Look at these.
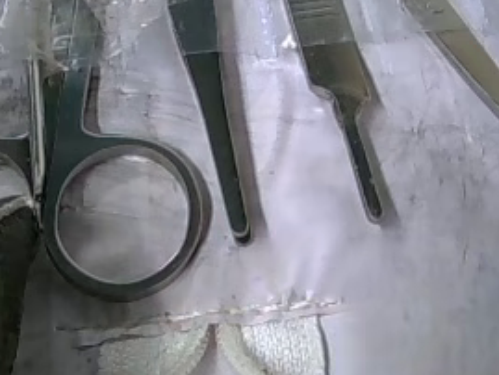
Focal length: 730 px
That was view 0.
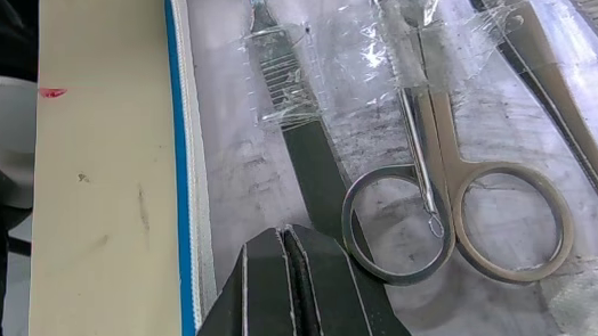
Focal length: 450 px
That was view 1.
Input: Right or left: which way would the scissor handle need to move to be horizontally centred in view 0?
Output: Right
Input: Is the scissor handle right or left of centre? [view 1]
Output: Right
